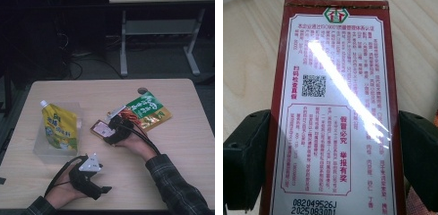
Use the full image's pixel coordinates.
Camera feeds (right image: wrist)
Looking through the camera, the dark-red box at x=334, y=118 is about three inches away.
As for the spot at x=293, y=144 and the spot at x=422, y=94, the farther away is the spot at x=422, y=94.
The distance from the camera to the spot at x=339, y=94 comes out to three inches.
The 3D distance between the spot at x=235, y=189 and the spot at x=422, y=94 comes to four inches.
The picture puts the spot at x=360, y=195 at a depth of three inches.
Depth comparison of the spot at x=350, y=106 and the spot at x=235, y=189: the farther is the spot at x=350, y=106.
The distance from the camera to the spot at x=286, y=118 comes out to three inches.
